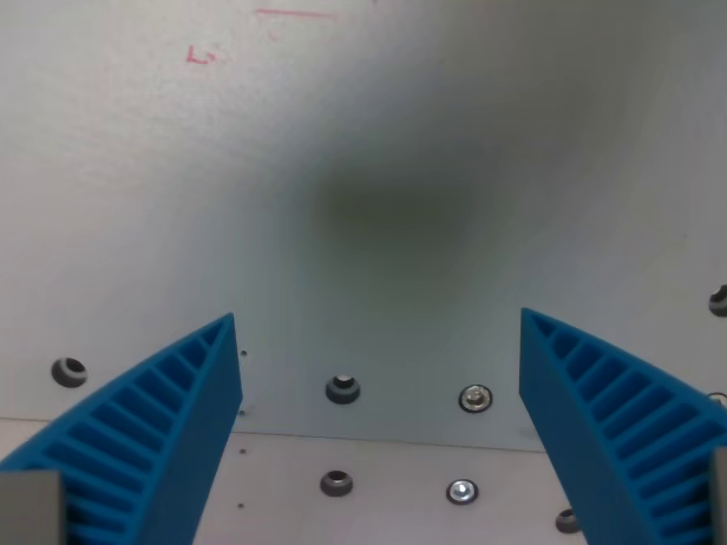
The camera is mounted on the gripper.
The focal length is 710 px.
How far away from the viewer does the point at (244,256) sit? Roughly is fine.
Somewhere near 0.35 meters.

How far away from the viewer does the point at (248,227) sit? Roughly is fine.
Somewhere near 0.34 meters.

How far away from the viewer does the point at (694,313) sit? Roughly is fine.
Somewhere near 0.36 meters.

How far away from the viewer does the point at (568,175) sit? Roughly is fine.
Somewhere near 0.33 meters.

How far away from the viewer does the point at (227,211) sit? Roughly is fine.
Somewhere near 0.34 meters.

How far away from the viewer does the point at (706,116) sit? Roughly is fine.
Somewhere near 0.32 meters.

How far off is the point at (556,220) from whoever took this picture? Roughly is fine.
Depth: 0.34 meters.

